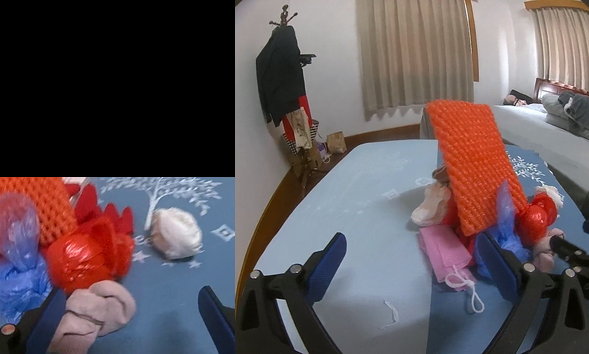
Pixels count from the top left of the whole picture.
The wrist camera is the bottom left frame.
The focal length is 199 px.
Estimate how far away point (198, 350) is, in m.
0.127
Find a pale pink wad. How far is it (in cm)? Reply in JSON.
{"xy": [96, 314], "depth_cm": 12.5}
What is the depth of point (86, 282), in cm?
14.0
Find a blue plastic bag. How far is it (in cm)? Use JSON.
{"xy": [18, 273], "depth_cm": 14.7}
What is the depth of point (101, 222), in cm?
15.3
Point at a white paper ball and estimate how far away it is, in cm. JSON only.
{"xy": [177, 233], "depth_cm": 17.8}
